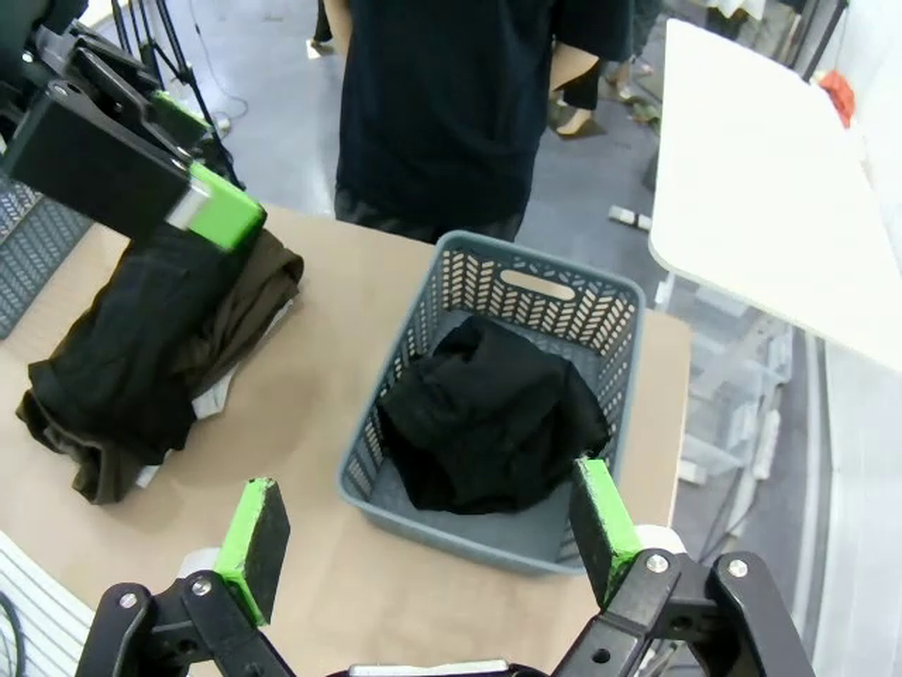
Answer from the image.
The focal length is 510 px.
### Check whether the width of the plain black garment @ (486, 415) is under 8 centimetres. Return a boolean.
false

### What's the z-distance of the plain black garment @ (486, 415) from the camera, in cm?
41.9 centimetres

